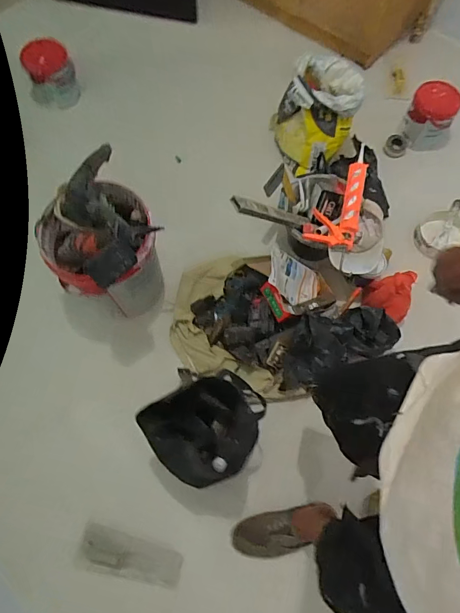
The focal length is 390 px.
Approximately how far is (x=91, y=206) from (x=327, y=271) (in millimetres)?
868

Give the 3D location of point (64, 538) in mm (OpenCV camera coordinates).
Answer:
(-500, 701, 1166)

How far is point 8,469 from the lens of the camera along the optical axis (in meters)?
1.227

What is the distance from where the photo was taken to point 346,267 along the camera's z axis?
4.093 feet

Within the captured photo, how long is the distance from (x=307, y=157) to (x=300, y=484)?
117.2 cm

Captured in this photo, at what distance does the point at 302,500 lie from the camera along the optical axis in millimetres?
1169

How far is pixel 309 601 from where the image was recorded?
1117mm

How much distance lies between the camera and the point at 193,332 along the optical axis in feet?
4.215

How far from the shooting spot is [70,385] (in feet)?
4.330

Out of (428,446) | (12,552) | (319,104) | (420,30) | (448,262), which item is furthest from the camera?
(420,30)

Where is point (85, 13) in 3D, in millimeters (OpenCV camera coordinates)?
(-657, -1332, 1758)

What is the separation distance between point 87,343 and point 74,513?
1.761 ft

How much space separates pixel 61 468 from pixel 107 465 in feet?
0.471

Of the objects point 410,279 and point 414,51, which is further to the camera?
point 414,51

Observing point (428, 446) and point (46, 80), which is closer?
point (428, 446)

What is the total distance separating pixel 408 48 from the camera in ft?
6.267

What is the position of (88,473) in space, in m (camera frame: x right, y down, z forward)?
(-0.464, 0.548, 1.266)

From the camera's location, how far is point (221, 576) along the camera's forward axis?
1177mm

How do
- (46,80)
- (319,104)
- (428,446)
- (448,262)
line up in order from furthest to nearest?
1. (46,80)
2. (319,104)
3. (448,262)
4. (428,446)

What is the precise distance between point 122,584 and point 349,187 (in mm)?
1407

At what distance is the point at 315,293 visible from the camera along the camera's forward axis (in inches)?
52.45

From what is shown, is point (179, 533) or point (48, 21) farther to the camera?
point (48, 21)

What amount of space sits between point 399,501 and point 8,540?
125.0 cm
